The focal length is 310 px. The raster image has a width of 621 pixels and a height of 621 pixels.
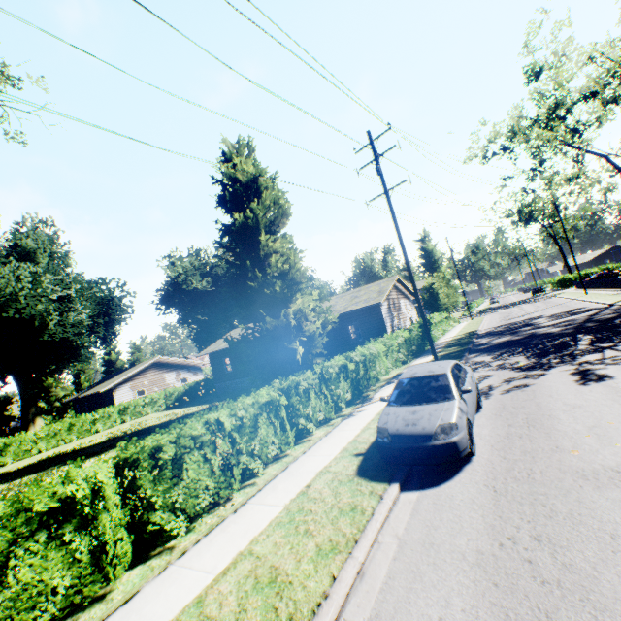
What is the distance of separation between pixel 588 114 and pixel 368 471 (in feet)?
118

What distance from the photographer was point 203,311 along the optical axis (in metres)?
47.4

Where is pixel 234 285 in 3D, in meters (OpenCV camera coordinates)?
(-5.48, -1.78, 22.34)

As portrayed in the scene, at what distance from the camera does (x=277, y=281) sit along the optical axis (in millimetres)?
22281

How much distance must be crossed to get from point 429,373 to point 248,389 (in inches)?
972

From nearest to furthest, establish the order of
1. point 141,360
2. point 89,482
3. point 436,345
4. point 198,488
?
point 89,482
point 198,488
point 436,345
point 141,360

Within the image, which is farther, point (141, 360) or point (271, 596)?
point (141, 360)

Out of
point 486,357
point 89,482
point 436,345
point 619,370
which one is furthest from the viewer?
point 436,345

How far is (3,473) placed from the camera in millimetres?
19281

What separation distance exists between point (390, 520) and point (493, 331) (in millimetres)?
24543

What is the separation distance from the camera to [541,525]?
4172 mm

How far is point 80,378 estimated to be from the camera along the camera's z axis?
5406 cm

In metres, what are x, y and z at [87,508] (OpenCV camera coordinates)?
(-3.60, 3.21, 5.02)

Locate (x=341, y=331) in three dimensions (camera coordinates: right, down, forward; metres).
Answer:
(2.50, 1.71, 25.42)

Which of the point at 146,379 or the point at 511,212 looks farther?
the point at 511,212

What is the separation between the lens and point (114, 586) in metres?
5.29

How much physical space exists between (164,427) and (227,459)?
566 inches

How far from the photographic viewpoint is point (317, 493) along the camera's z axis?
6398 millimetres

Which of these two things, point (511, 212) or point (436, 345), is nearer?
point (436, 345)

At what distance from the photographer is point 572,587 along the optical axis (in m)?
3.25

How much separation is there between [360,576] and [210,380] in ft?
117

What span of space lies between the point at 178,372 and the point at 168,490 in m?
34.8

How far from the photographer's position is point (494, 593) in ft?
11.2
